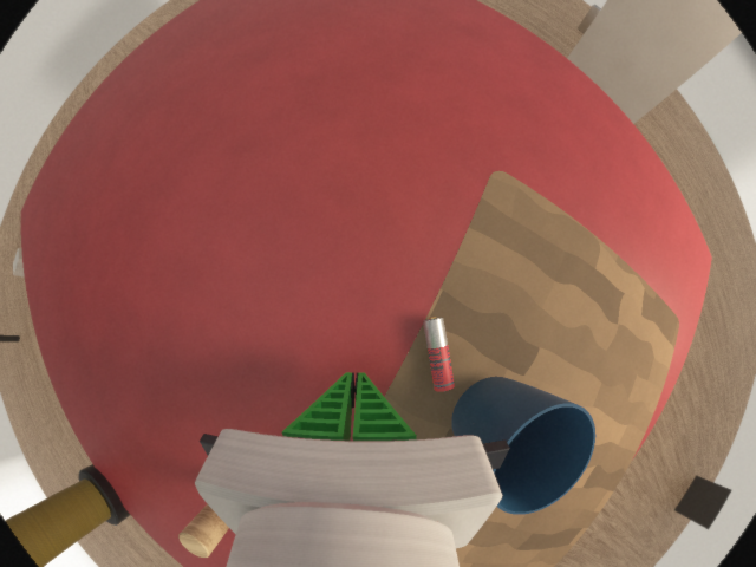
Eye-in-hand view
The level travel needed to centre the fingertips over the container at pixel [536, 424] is 108 mm.
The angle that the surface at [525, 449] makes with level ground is 88°.
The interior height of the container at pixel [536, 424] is 74 mm.
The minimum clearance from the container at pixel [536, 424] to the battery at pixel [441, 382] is 12 mm.
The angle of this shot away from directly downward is 6°.
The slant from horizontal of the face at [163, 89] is 0°.
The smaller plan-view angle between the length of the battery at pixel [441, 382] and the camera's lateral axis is 80°.
